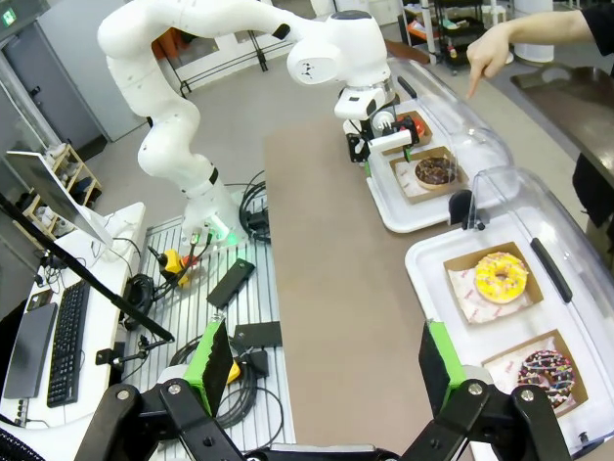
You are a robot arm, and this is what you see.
What's the range from the camera to the surface at (207,59), in cm? Number only. Answer: 390.6
Is the surface at (161,268) out past 67 cm from the camera? Answer: yes
For this image, determine the depth of the surface at (410,411). I need it in cm. Number only. Answer: 47.2
Compute the depth of the surface at (52,269) in camera coordinates. I need it in cm. Number only. Answer: 116.1
The surface at (142,185) farther than the surface at (366,264) by, in cm? Number only. Answer: 235.7
